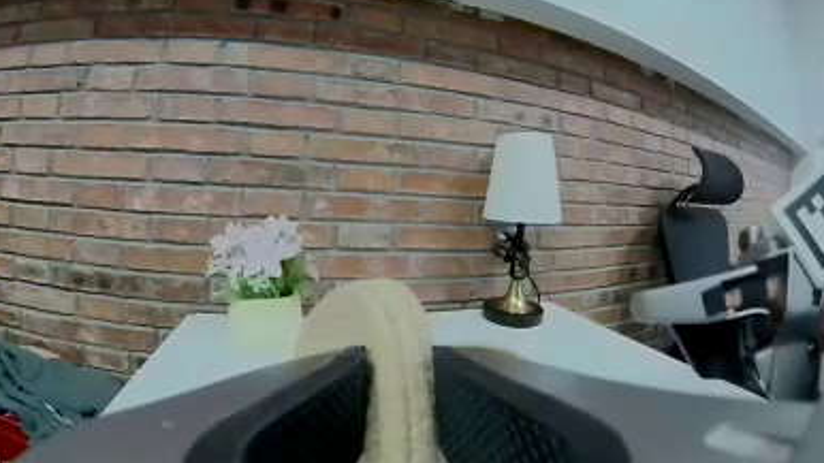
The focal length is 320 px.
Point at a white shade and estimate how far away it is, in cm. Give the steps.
Position in the image: (524, 178)
Endpoints: (489, 178), (558, 178)
Span in the image = 558 - 489 = 69 px
Actual span: about 13.7 cm
Depth = focal length * actual span / span in the image = 320 * 13.7 / 69 = 63.5 cm
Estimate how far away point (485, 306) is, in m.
0.646
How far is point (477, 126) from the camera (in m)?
0.709
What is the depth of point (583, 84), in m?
0.789
